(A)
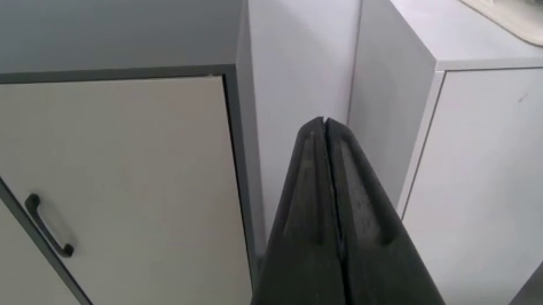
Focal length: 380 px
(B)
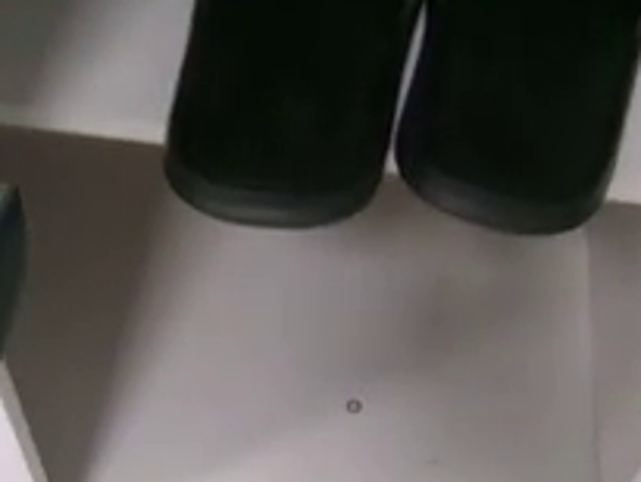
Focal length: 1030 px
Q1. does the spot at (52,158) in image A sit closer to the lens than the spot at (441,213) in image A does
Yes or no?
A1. yes

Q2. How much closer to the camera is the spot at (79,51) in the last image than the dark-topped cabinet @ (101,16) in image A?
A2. 7.6 centimeters

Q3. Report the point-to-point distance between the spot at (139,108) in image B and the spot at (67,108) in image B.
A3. 2.5 centimeters

